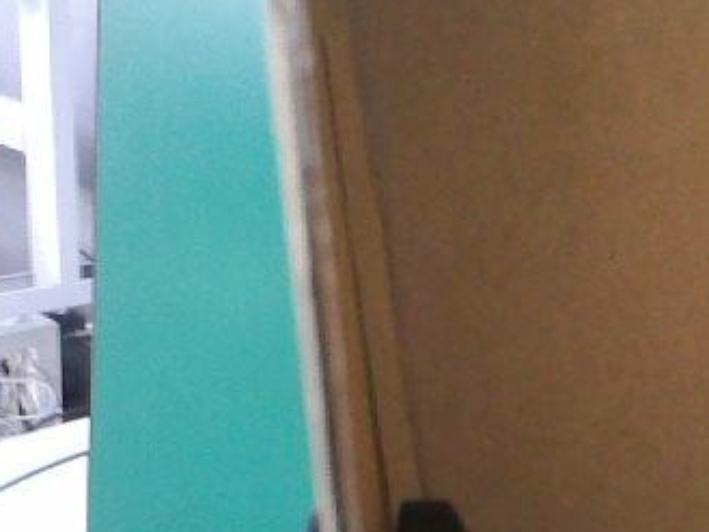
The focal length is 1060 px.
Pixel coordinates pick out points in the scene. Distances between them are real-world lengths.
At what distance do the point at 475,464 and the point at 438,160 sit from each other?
0.05m

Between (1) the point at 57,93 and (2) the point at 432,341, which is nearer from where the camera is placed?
(2) the point at 432,341

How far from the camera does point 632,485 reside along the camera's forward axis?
0.547 ft

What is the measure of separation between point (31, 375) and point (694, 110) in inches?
67.10

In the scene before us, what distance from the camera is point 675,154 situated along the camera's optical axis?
0.554 ft

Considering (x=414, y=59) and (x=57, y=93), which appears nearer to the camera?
(x=414, y=59)

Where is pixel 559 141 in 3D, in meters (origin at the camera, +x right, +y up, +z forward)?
(0.032, 0.019, 0.165)

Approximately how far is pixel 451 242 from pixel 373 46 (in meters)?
0.03

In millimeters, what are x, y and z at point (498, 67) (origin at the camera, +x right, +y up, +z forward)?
(22, 30, 163)

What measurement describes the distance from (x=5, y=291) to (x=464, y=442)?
1.49 m

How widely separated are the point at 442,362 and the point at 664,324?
0.04m

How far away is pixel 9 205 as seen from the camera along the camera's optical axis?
2.19 metres

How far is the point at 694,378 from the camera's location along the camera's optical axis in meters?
0.17

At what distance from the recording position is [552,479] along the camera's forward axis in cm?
16.4

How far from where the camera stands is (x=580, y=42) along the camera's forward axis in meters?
0.17

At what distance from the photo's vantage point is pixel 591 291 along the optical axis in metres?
0.17

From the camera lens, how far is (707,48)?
17.0 centimetres

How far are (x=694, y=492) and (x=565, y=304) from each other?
3.8 centimetres

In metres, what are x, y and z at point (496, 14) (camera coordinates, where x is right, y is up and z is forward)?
(0.022, 0.038, 0.163)

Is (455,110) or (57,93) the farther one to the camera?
(57,93)

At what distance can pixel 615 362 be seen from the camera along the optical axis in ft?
0.55
